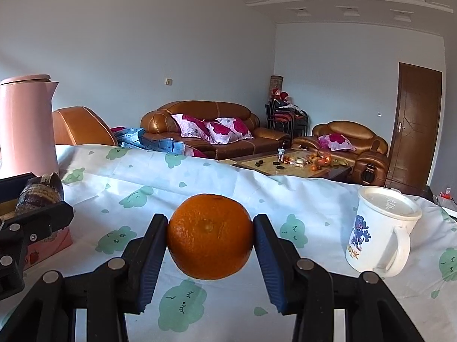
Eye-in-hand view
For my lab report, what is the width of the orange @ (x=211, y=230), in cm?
approx. 4.2 cm
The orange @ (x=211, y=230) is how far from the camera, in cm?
approx. 10.2 cm
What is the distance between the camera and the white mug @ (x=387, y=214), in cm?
approx. 19.0 cm
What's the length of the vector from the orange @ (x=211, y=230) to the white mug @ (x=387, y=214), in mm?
approx. 216 mm
